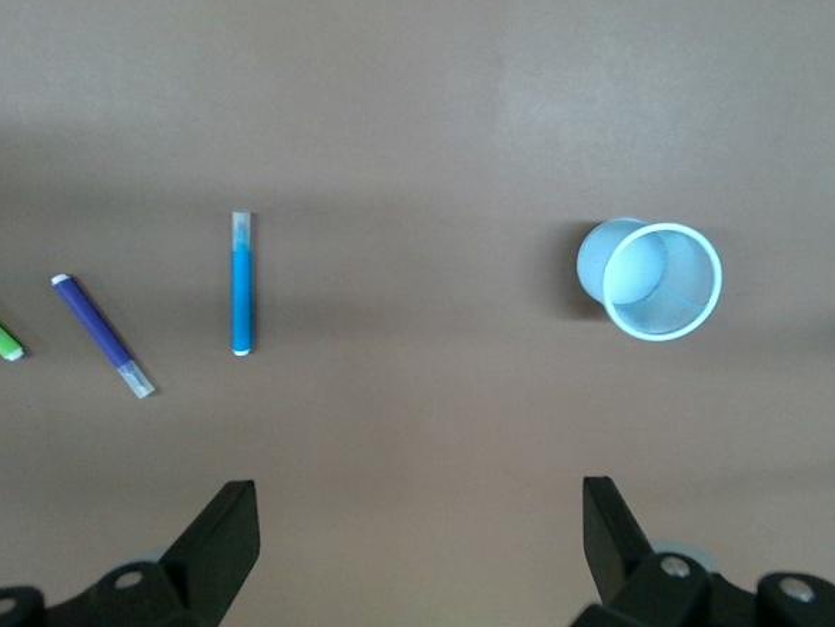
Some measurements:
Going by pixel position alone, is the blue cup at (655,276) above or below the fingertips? Above.
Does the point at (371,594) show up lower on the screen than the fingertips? Yes.
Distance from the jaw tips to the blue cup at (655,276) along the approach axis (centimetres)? 33.8 centimetres.
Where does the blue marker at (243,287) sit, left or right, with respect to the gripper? Left.
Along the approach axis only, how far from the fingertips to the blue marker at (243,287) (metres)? 0.333 metres.
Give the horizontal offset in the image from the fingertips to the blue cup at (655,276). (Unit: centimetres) Right: 19.3 centimetres.
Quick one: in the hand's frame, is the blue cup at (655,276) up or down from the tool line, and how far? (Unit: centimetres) Up: 3.0 centimetres.
